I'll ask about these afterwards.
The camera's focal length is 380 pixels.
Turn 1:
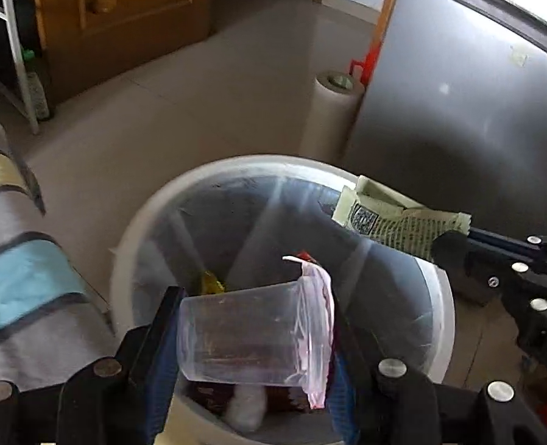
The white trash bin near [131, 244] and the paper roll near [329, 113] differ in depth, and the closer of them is the white trash bin.
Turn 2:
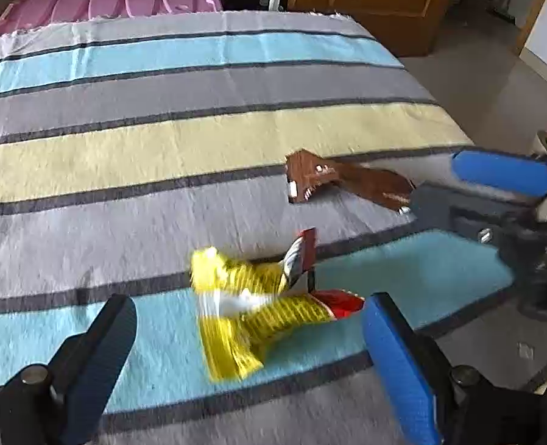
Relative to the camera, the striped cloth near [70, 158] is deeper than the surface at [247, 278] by 44 mm.
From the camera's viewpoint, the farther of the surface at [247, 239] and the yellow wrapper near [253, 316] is the surface at [247, 239].
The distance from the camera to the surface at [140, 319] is 135 mm.
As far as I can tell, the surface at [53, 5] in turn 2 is 664 mm from the camera.
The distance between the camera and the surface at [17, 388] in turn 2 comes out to 61 mm.
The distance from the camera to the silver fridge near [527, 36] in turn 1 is 435 mm.
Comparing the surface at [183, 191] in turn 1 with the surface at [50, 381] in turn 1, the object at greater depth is the surface at [183, 191] in turn 1.
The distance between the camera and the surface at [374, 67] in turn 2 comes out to 282 mm.
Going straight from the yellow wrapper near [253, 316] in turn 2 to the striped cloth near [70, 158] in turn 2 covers 129 mm.
